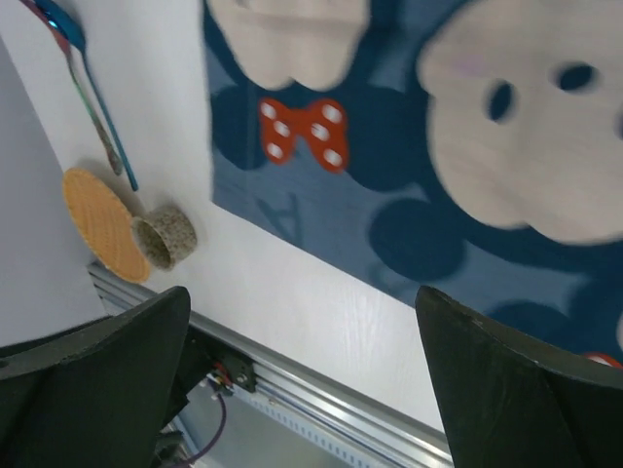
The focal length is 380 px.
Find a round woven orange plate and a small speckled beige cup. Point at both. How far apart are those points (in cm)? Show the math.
Round woven orange plate: pixel (102, 219), depth ≈ 54.2 cm
Small speckled beige cup: pixel (163, 233), depth ≈ 41.4 cm
Offset in the image plane ≈ 13.9 cm
Depth offset = 54.2 − 41.4 = 12.8 cm
Total distance = √(offset in the image plane² + depth offset²) = √(13.9² + 12.8²) = 18.9 cm
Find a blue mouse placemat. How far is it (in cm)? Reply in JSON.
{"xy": [419, 141], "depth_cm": 23.4}
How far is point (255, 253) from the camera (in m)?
0.390
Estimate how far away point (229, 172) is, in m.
0.350
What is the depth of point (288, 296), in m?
0.397
